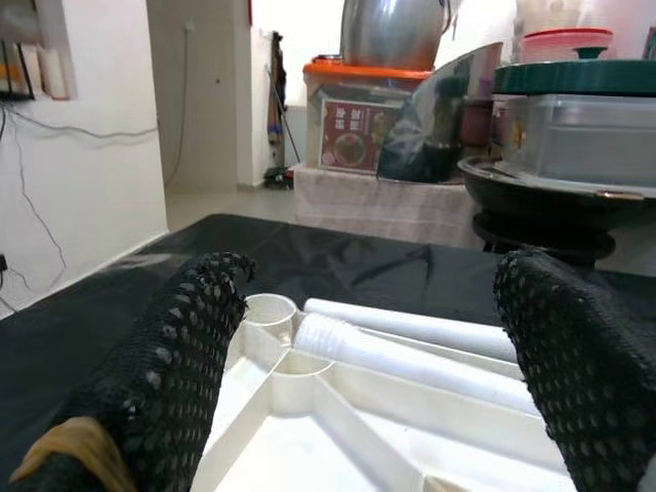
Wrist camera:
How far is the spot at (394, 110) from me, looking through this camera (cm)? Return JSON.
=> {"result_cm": 105.7}
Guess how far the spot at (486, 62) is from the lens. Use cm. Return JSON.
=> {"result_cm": 103.7}
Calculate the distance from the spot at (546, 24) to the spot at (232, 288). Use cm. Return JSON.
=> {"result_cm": 140.3}
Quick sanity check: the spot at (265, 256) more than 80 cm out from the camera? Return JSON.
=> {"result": false}
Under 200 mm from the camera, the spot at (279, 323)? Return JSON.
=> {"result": false}
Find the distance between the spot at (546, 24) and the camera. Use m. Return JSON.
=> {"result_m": 1.174}
